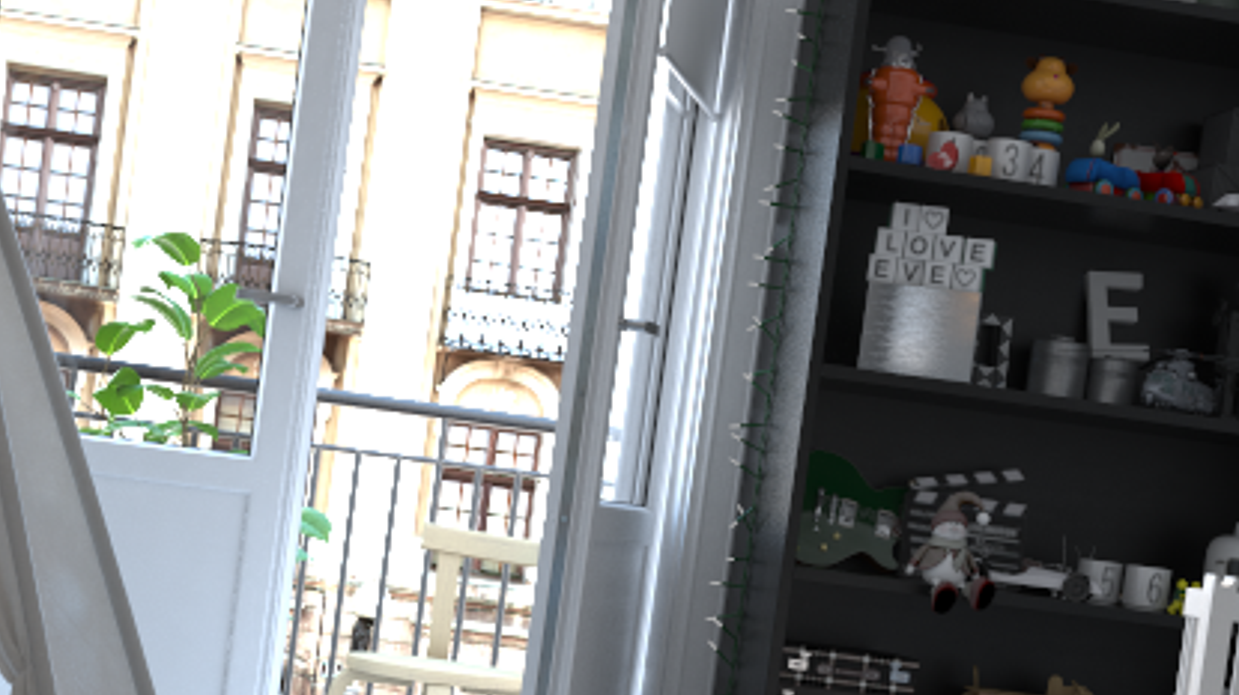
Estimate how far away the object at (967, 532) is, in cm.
419.6
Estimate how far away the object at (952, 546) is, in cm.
392.2
